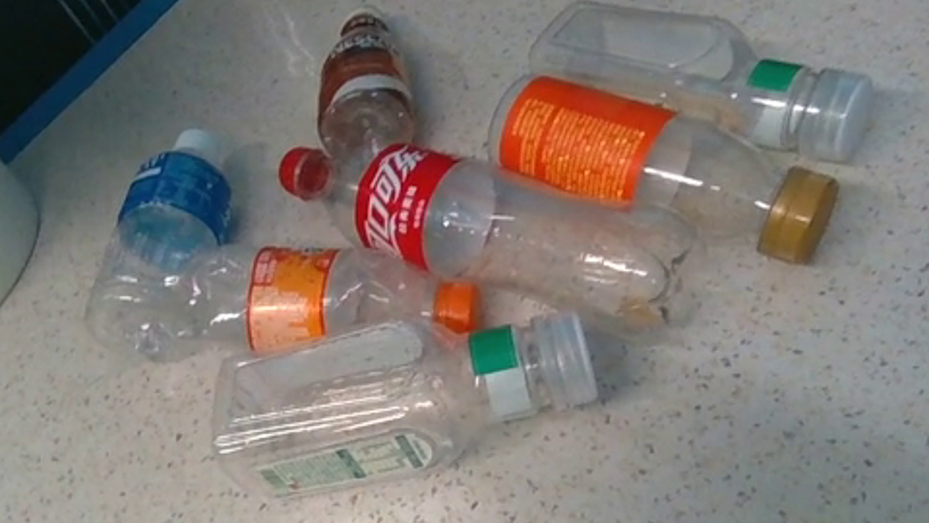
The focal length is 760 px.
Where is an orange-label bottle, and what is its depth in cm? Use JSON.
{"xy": [597, 142], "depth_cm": 35.2}
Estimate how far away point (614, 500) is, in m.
0.305
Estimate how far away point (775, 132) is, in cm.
35.1
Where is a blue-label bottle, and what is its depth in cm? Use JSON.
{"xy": [173, 210], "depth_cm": 44.1}
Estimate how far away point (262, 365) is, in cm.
33.5
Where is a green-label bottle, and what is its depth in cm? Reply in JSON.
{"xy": [697, 68], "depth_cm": 36.2}
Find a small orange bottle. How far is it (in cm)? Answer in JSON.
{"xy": [291, 295], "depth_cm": 36.5}
